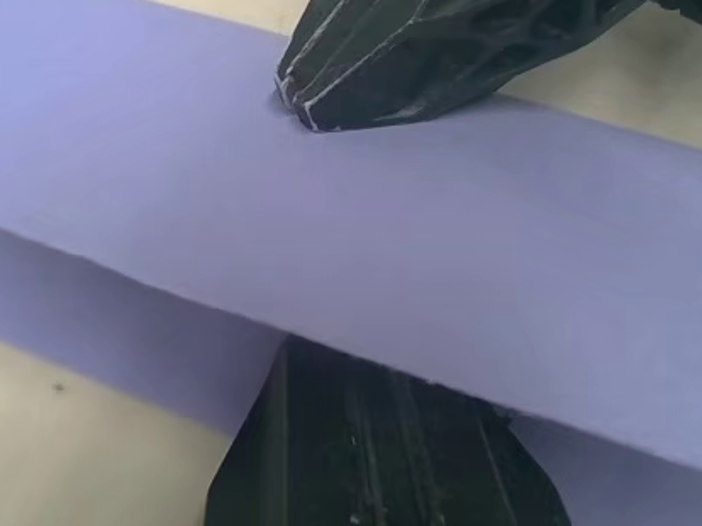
Q1. Which is nearest the camera out of pixel (463, 474) and pixel (341, 123)?
A1. Pixel (463, 474).

Q2. Pixel (346, 409) or pixel (24, 338), farther from camera?
A2. Pixel (24, 338).

Q3. I want to know how far pixel (156, 470) is from the camera. Round it.
A3. 9 cm.

Q4. Give me the range from the camera to pixel (417, 289). Round it.
A4. 7 cm.

Q5. How far from the camera would you say pixel (434, 214) is? Round it.
A5. 8 cm.

Q6. How long would a straight line from pixel (24, 338) to pixel (463, 474) be? Round it.
A6. 8 cm.

